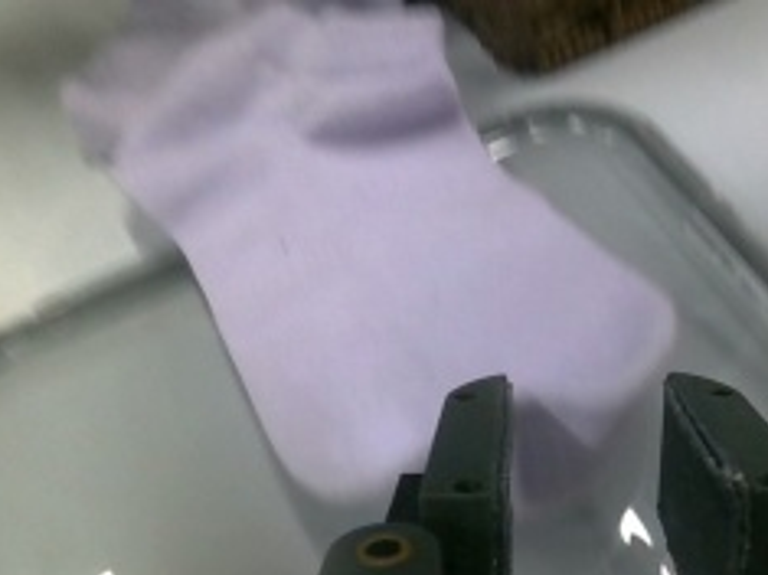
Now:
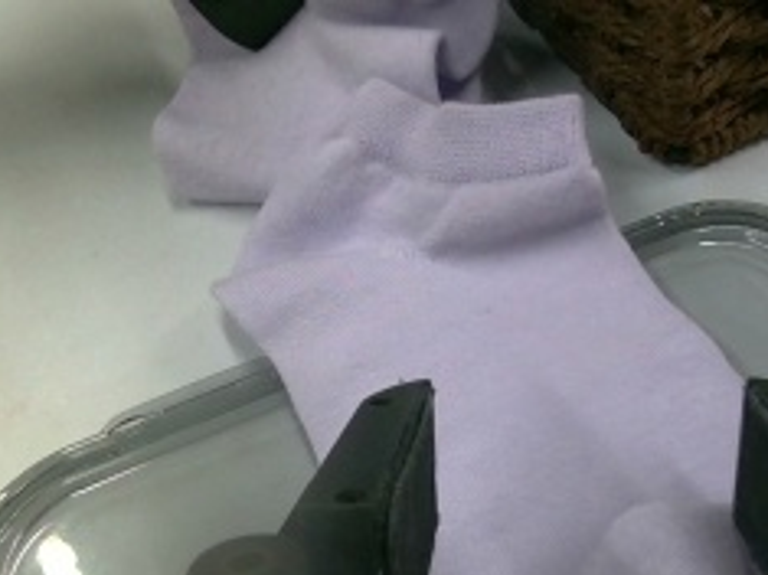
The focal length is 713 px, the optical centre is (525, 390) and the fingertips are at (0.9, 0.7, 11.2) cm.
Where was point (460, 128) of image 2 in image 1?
[331, 32]
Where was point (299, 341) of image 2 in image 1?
[197, 224]
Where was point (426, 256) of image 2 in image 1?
[305, 145]
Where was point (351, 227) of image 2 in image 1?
[234, 114]
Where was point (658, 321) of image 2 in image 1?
[518, 208]
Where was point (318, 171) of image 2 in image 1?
[201, 59]
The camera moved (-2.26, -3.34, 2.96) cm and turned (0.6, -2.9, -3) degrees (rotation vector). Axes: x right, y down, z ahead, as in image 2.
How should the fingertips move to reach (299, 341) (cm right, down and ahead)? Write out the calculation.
Match in image 1: (197, 224)
Lens distortion: small
With the camera's turn undone = (197, 224) rotated by (-0.6, 2.9, 3) degrees = (249, 220)
Disparity in y = 220 − 341 = -121 px
Pixels from centre = 220 − 390 = -170 px
Depth = (focal length × move down − pixels from centre × move ahead) ÷ disparity = (713 × (-3.34) − (-170) × 2.96) ÷ (-121) = (-2381.42 − (-503.2)) ÷ (-121) = -1878.22 ÷ (-121) = 15.5 cm
Right of the camera = (x − centre x) × depth ÷ focal length = (299 − 525) × 15.5 ÷ 713 = -4.9 cm
Down from the camera = (y − centre y) × depth ÷ focal length = (341 − 390) × 15.5 ÷ 713 = -1.1 cm
Offset = (right, down, depth) − fingertips = (-4.9, -1.1, 15.5) − (0.9, 0.7, 11.2) = (-5.8, -1.8, 4.3) cm
Would the fingertips close on that exact spot? no
